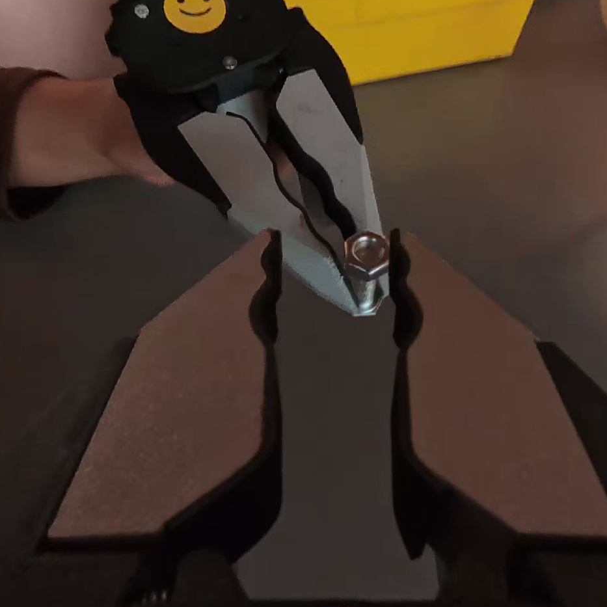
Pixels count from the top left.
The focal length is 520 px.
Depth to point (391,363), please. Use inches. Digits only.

10.9

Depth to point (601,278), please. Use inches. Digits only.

11.7

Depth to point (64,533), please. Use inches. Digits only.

2.6

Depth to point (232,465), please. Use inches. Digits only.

2.9

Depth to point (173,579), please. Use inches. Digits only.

2.7

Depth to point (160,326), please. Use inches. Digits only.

3.9

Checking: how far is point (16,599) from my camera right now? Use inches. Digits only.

2.4

